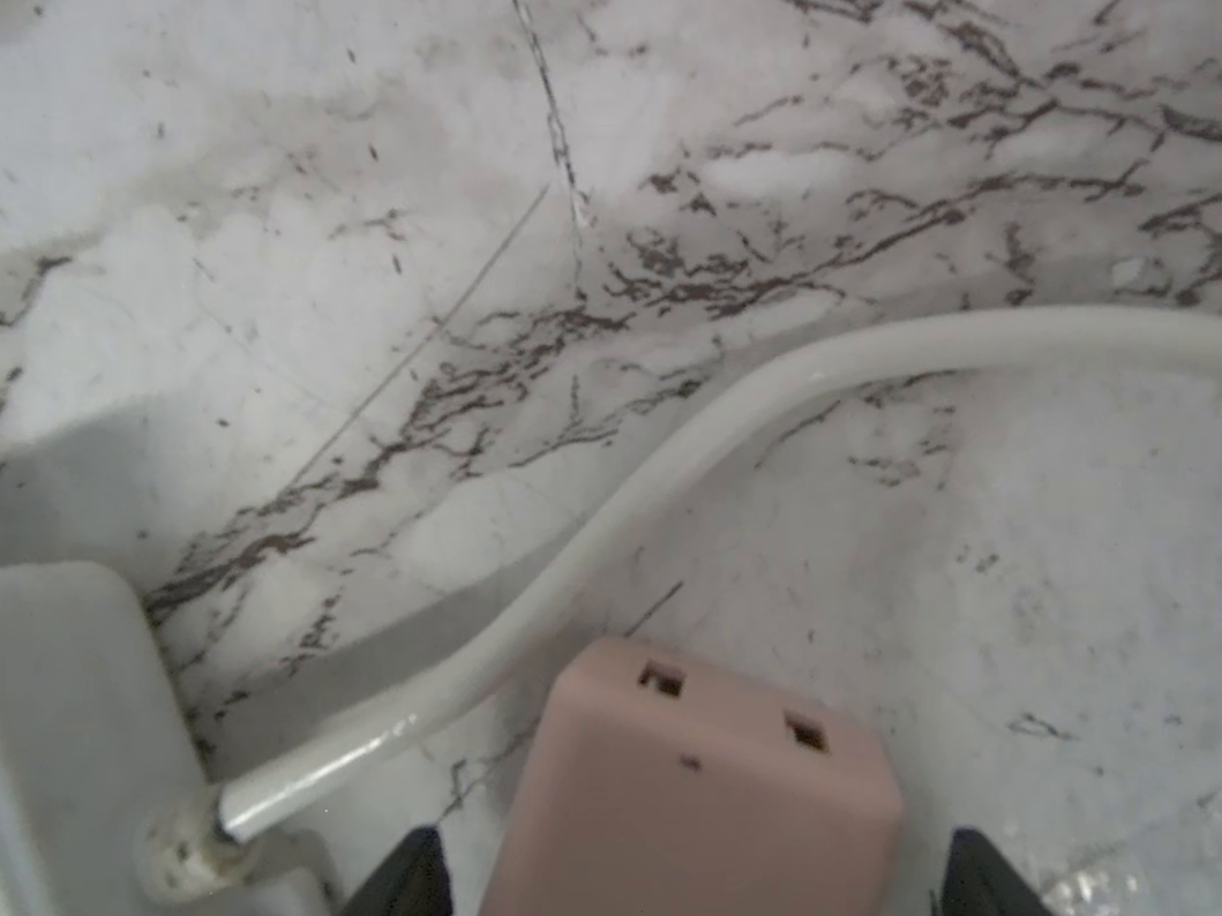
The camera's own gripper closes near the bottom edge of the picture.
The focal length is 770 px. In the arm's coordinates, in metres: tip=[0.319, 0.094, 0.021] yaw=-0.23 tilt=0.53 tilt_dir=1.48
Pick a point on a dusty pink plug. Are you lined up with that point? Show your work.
Dusty pink plug: at (706, 790)
Spot straight below the gripper: (712, 884)
Gap right in the picture ≈ 0.000 m
Gap up in the picture ≈ 0.016 m
Picture right, in the arm's axes = (cos(yaw), sin(yaw)) = (cos(-0.23), sin(-0.23)) = (0.974, -0.228)
Picture up, in the arm's axes = (-sin(yaw), cos(yaw)) = (0.228, 0.974)
Move = gap right × picture right + gap up × picture up = 0.000 × (0.974, -0.228) + 0.016 × (0.228, 0.974) = (0.004, 0.016) m
Target = tip + move = (0.319, 0.094) + (0.004, 0.016) = (0.323, 0.110) m
Length of the move = √(0.004² + 0.016²) = 0.016 m
Lined up (within 0.02 m)? 0.016 < 0.02, so yes
